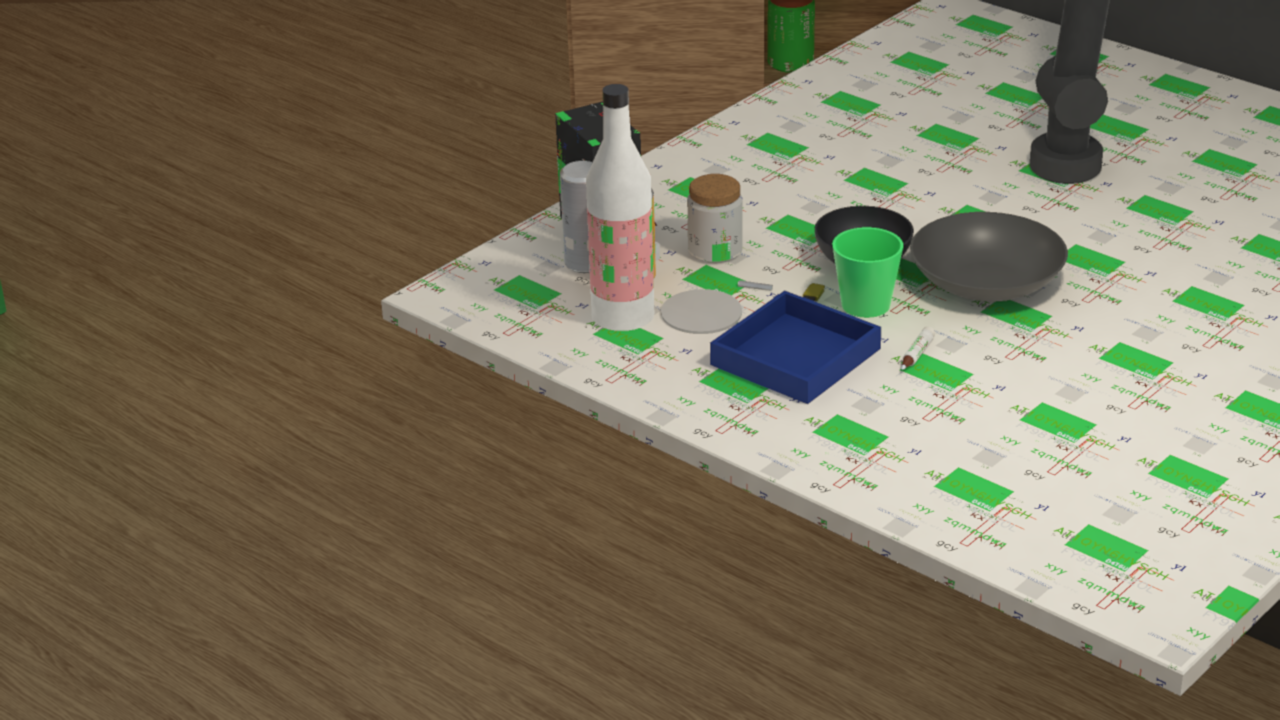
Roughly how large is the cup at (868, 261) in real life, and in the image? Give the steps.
Physical size ≈ 11.1 cm
Opposite edges: (868, 228), (868, 317)
Size in pixels = 317 - 228 = 89 px
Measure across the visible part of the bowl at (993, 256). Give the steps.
Physical size ≈ 18.8 cm
Opposite edges: (912, 256), (1067, 256)
Size in pixels = 1067 - 912 = 155 px
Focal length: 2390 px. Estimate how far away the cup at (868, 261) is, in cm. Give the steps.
Depth = focal length × physical size / size in pixels = 2390 × 11.1 / 89 = 298.1 cm
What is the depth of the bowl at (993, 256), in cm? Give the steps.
Depth = focal length × physical size / size in pixels = 2390 × 18.8 / 155 = 289.9 cm
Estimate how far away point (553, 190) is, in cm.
515.0
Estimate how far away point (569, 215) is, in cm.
294.1
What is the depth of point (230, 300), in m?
4.793
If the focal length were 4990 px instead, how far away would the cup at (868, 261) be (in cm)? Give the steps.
Depth = focal length × physical size / size in pixels = 4990 × 11.1 / 89 = 622.3 cm
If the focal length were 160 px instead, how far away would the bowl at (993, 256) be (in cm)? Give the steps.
Depth = focal length × physical size / size in pixels = 160 × 18.8 / 155 = 19.4 cm
